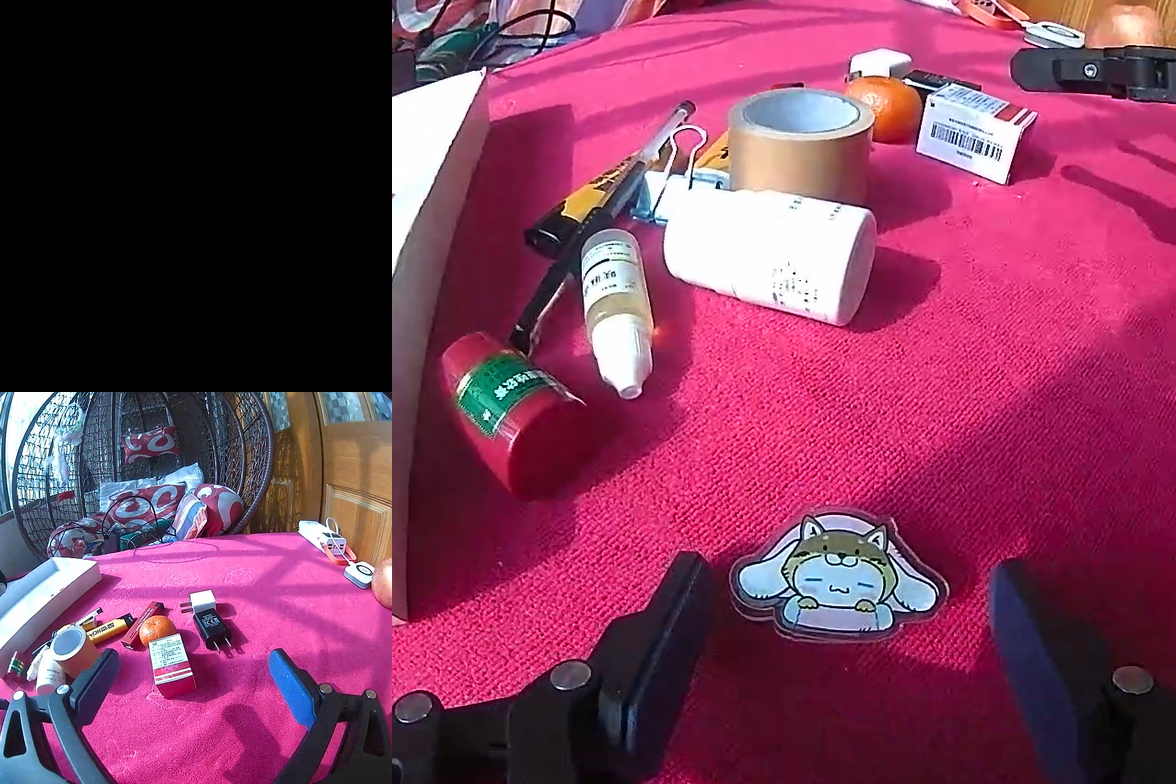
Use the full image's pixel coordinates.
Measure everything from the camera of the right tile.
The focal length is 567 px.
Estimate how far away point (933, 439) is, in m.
0.15
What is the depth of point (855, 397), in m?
0.16
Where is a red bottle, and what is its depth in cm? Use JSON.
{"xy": [512, 407], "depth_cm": 11.1}
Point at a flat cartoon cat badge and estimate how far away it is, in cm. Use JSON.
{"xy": [841, 579], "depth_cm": 11.2}
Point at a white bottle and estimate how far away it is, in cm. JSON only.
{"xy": [770, 256], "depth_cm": 15.0}
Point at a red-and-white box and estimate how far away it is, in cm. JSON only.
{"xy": [972, 128], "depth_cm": 22.9}
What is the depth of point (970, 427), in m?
0.15
